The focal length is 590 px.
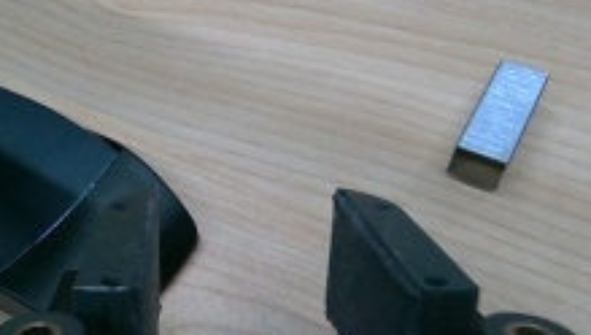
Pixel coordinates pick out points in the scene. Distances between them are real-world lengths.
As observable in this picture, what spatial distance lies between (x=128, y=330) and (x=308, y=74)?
0.125 metres

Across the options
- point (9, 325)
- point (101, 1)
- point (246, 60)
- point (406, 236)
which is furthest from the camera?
point (101, 1)

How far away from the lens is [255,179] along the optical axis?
15.5 centimetres

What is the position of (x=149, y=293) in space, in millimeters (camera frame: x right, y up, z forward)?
(-20, -17, 78)

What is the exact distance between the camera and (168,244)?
5.27 inches

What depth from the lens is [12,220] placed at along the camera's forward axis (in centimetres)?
12.7

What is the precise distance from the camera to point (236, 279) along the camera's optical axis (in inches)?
5.34

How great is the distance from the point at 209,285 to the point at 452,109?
0.085 metres

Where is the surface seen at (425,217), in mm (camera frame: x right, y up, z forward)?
(30, -12, 149)

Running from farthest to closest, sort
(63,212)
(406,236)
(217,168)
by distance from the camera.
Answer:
(217,168)
(63,212)
(406,236)

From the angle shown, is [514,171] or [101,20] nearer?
[514,171]

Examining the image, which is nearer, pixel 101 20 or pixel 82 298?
pixel 82 298

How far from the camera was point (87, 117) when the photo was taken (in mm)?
169

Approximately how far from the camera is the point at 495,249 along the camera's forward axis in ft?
0.470

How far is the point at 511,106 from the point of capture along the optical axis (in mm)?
159

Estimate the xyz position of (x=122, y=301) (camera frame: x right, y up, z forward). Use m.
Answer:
(-0.021, -0.016, 0.067)

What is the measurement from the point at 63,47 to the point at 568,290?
0.529ft

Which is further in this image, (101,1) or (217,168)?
(101,1)

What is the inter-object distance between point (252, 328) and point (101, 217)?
2.09 inches

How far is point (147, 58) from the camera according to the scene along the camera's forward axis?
0.186 meters

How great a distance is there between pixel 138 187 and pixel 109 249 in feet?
0.199

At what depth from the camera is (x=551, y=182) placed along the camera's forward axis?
6.16 inches
